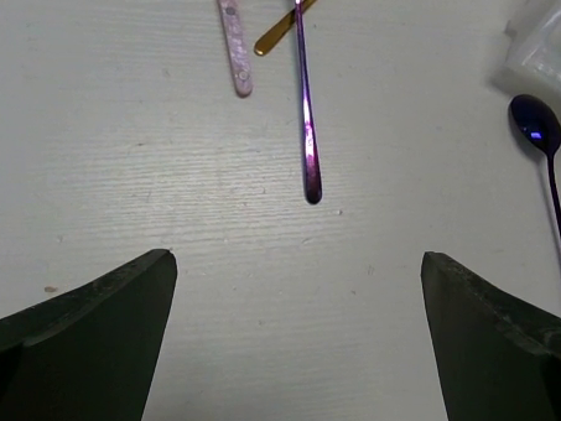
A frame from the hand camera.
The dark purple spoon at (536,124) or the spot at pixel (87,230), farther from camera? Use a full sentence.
Between the dark purple spoon at (536,124) and the spot at pixel (87,230), the one lying at greater depth is the dark purple spoon at (536,124).
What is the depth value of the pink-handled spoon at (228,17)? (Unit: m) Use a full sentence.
The pink-handled spoon at (228,17) is at a depth of 0.333 m.
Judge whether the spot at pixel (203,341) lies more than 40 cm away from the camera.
No
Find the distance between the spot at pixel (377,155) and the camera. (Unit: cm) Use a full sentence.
The spot at pixel (377,155) lies at roughly 34.7 cm from the camera.
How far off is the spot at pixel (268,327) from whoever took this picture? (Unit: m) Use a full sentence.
From the viewpoint of this photo, the spot at pixel (268,327) is 0.312 m away.
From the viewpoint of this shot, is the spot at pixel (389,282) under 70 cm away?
Yes
